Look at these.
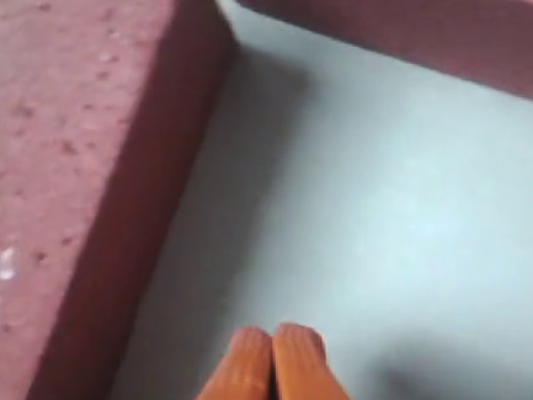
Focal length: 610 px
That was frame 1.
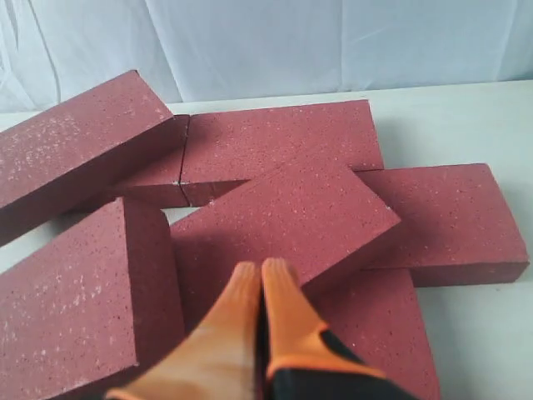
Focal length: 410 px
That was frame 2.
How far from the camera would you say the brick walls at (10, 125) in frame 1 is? About 119 millimeters.
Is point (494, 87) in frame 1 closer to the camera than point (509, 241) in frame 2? Yes.
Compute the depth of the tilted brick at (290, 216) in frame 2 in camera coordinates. About 383 millimeters.
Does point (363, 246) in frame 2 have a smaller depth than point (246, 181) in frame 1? No.
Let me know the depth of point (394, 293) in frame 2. About 377 millimeters.
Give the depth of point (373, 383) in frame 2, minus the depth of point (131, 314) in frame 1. -95 millimeters.
